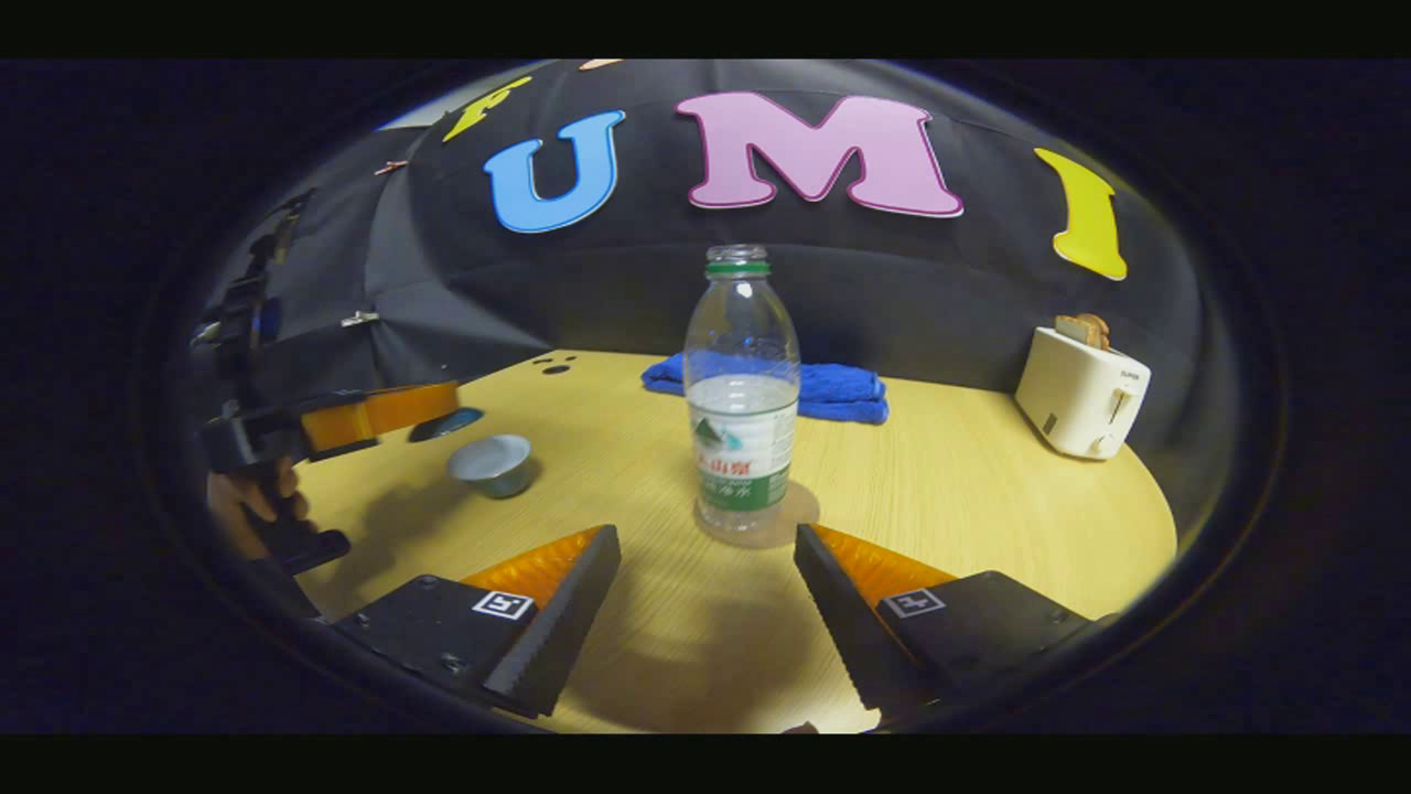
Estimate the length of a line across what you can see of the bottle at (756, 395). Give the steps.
True size ≈ 6.0 cm
Edge pixels: (686, 395), (798, 395)
Apparent size = 798 − 686 = 112 px
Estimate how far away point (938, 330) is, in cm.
41.4
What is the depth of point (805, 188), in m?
0.358
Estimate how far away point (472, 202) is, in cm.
47.0
